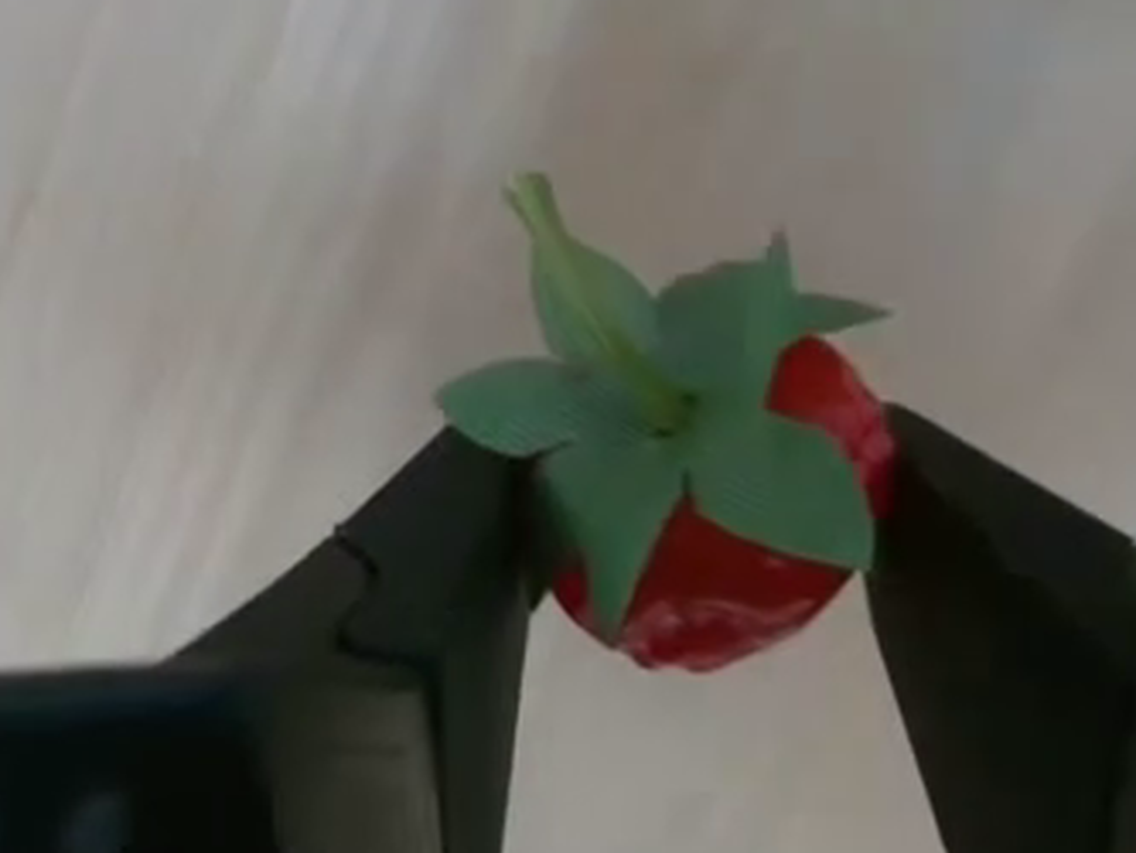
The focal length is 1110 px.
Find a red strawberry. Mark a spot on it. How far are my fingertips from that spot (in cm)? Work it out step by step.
Where the fingertips would meet: pixel (718, 463), depth ≈ 11.0 cm
Red strawberry: pixel (701, 424), depth ≈ 8.5 cm
Forward = object depth - fingertip depth = 8.5 - 11.0 = -2.5 cm
Right of the fingertips ≈ -0.4 cm
Down from the fingertips ≈ -0.7 cm
Straight-line distance = √(forward² + right² + down²) = √((-2.5)² + (-0.4)² + (-0.7)²) = 2.6 cm
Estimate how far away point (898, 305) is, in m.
0.124
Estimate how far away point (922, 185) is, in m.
0.121
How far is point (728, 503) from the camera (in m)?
0.081
